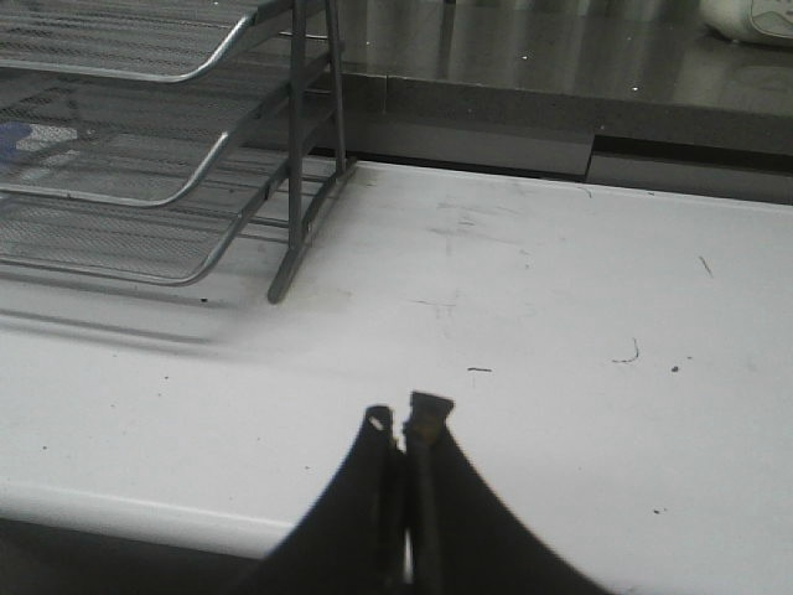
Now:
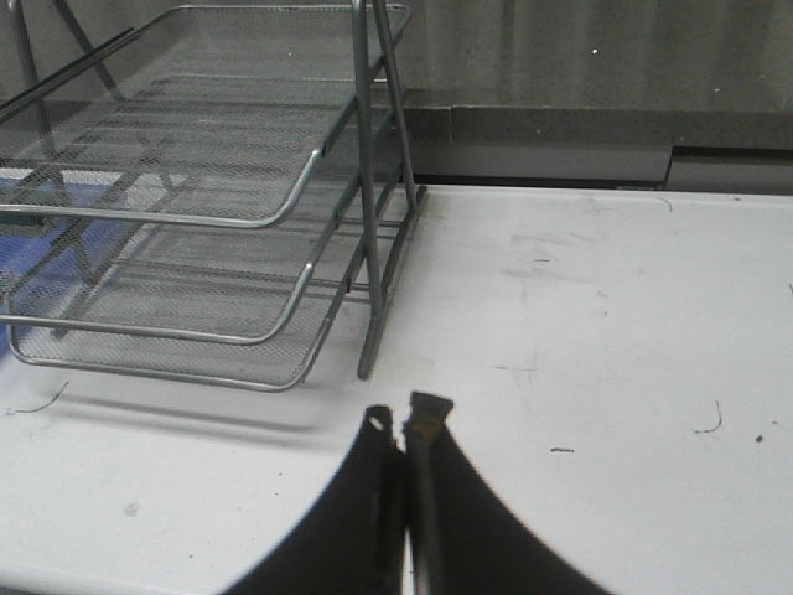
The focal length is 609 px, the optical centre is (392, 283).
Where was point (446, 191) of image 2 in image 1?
[376, 166]
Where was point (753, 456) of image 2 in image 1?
[670, 383]
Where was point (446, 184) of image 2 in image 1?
[376, 161]
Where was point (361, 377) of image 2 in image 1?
[271, 301]
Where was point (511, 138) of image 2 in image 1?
[443, 115]
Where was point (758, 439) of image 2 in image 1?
[674, 369]
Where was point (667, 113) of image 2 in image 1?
[590, 100]
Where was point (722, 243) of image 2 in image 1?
[638, 223]
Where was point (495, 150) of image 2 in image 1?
[426, 127]
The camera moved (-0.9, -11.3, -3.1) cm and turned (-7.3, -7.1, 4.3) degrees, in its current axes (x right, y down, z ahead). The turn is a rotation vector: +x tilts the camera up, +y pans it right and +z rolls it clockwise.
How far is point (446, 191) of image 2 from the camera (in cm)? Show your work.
In image 1: (376, 166)
Lens distortion: small
Without the rotation = (376, 166) rotated by (7.3, 7.1, -4.3) degrees = (440, 81)
Parallax in y = 81 - 191 = -110 px
Pixels from centre = 81 - 283 = -202 px
Depth = (focal length × move down - pixels from centre × move ahead) / parallax = (609 × (-11.3) - (-202) × (-3.1)) / (-110) = (-6881.7 - 626.2) / (-110) = -7507.9 / (-110) = 68.3 cm
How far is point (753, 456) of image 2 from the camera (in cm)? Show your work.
In image 1: (670, 383)
Lens distortion: small
Without the rotation = (670, 383) rotated by (7.3, 7.1, -4.3) degrees = (768, 283)
Parallax in y = 283 - 456 = -173 px
Pixels from centre = 283 - 283 = 0 px
Depth = (focal length × move down - pixels from centre × move ahead) / parallax = (609 × (-11.3) - 0 × (-3.1)) / (-173) = (-6881.7 - 0) / (-173) = -6881.7 / (-173) = 39.8 cm
